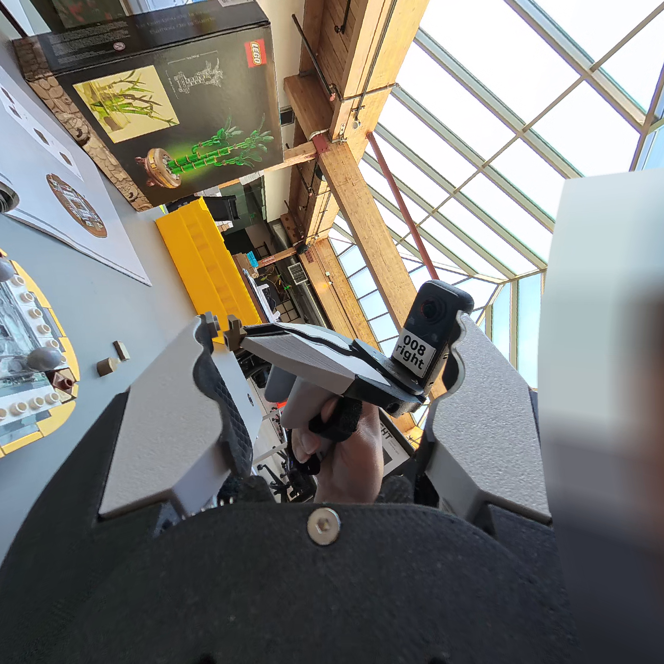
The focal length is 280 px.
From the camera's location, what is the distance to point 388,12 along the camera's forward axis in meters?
3.073

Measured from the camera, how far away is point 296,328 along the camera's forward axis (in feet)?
0.566

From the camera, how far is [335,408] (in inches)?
6.93

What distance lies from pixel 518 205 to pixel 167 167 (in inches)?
231.88

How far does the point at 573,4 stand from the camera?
9.073 ft

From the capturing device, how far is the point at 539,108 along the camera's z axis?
3.600 metres

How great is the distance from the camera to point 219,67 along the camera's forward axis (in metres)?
0.337

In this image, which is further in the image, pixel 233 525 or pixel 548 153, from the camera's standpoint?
pixel 548 153

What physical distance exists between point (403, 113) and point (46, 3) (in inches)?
186.26

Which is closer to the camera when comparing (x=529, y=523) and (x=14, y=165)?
(x=529, y=523)

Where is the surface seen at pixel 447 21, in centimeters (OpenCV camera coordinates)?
(141.3, -380.8, 341.4)

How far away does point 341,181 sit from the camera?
4.799 m

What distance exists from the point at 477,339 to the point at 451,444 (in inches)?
2.02

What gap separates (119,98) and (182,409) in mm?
423

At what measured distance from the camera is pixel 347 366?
163mm

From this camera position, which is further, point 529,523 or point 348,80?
point 348,80

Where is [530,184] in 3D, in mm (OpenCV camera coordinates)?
(3182, -2366, 4469)
